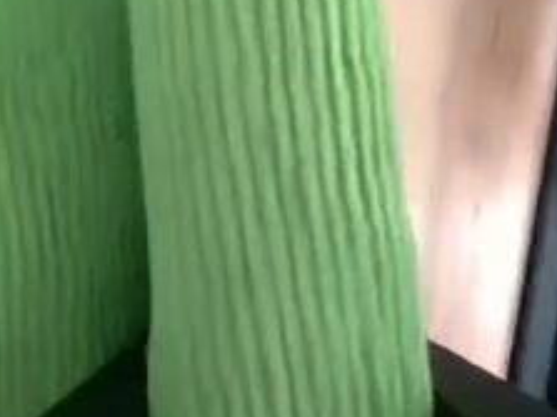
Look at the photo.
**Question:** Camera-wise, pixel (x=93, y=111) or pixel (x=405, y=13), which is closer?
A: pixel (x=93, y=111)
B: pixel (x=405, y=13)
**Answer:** A

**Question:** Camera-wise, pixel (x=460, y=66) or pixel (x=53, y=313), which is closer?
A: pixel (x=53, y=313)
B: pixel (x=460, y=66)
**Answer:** A

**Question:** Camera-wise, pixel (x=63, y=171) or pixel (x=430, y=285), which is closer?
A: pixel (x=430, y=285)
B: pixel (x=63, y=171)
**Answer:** B

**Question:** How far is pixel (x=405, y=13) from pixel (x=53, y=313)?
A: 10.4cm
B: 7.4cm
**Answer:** B

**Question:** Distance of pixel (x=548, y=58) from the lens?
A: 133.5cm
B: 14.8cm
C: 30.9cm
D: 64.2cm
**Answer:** B

